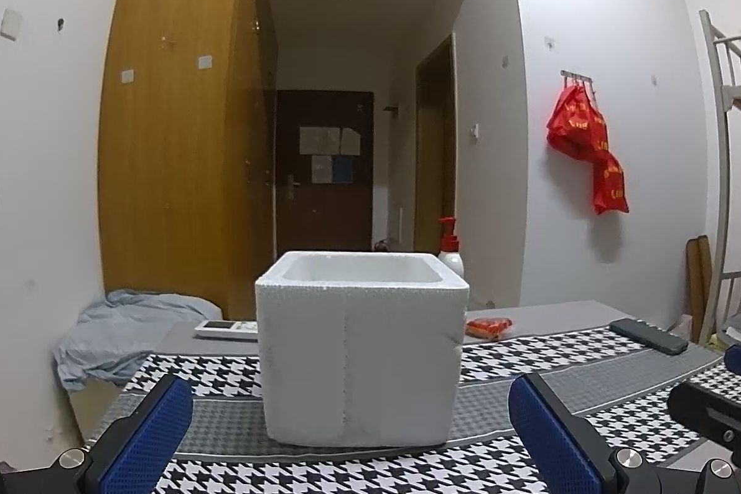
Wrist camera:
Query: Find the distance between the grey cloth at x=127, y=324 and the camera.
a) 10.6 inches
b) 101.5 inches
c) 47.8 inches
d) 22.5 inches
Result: c) 47.8 inches
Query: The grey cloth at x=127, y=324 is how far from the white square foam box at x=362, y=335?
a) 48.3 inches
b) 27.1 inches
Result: a) 48.3 inches
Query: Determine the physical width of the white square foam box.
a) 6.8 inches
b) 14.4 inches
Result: a) 6.8 inches
